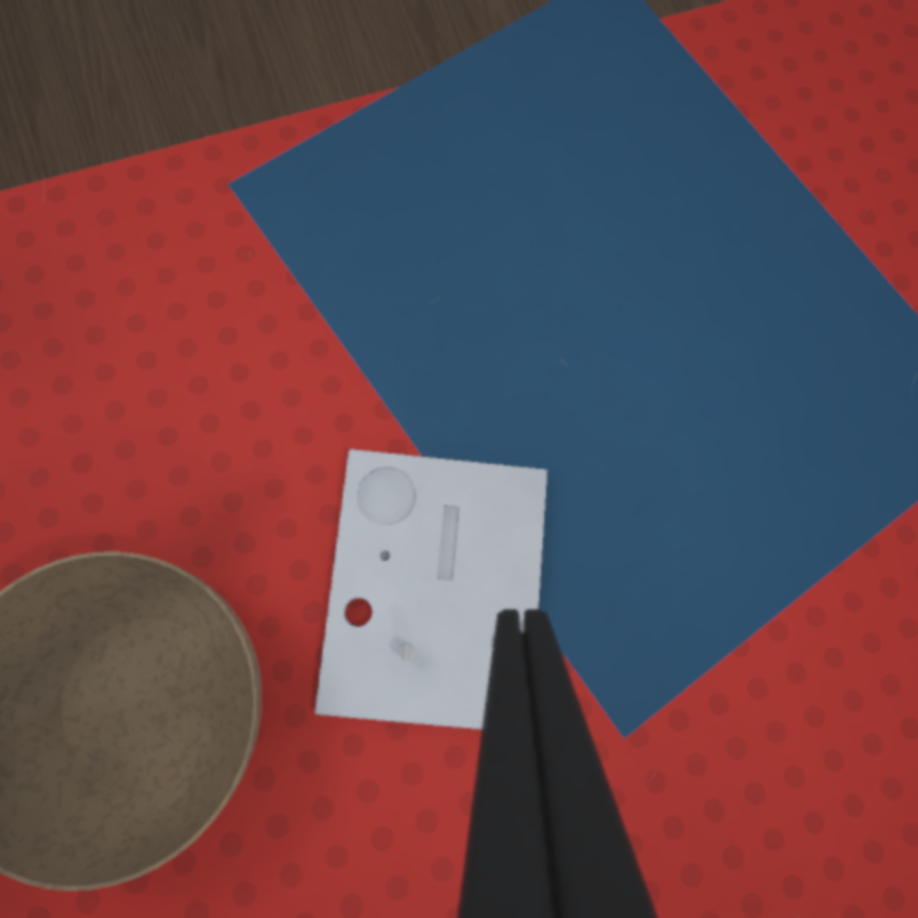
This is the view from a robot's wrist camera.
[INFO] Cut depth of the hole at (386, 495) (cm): 0.4
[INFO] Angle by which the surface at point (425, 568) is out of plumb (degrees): 90
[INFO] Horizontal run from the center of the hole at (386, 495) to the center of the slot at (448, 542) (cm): 3.5
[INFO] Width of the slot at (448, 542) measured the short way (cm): 0.7
